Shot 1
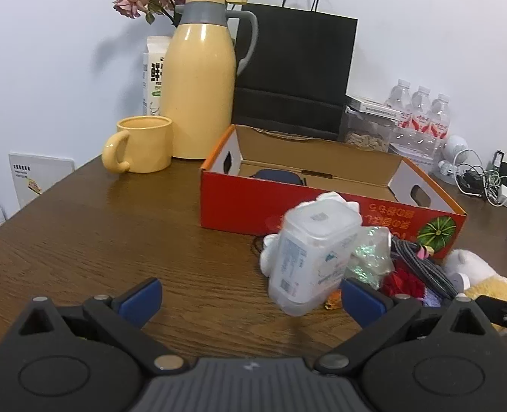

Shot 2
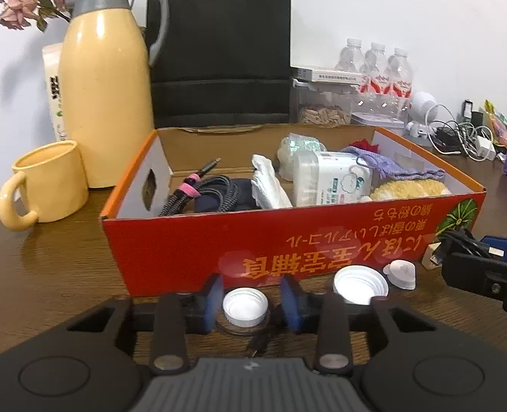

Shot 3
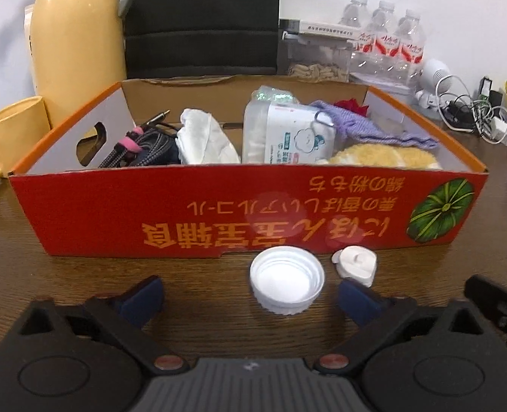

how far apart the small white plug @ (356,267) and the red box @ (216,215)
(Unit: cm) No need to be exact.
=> Just about 9 cm.
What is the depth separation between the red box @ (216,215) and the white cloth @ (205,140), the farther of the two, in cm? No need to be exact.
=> It's 4 cm deeper.
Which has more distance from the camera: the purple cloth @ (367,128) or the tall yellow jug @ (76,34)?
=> The tall yellow jug is more distant.
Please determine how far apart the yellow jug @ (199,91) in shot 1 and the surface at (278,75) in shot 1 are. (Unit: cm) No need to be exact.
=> They're about 20 cm apart.
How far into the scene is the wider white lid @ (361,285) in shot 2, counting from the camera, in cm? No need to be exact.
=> About 19 cm from the camera.
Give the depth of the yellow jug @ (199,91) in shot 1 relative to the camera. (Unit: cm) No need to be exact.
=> 45 cm.
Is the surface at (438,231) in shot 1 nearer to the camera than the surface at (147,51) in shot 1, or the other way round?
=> It looks like the surface at (438,231) in shot 1 is nearer.
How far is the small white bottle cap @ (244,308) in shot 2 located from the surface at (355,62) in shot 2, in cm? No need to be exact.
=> It's about 57 cm.
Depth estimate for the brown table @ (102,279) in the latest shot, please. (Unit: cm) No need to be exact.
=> Depth: 16 cm.
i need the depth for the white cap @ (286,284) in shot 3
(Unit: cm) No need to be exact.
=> 15 cm, roughly.
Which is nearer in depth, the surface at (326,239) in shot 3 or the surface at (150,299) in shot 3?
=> The surface at (150,299) in shot 3 is in front.
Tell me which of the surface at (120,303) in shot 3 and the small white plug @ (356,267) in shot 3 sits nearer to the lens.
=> The surface at (120,303) in shot 3 is nearer.
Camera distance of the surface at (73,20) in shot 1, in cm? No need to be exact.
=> About 61 cm from the camera.
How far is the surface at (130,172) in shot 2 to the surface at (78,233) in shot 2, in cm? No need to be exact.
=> Looks like 11 cm.
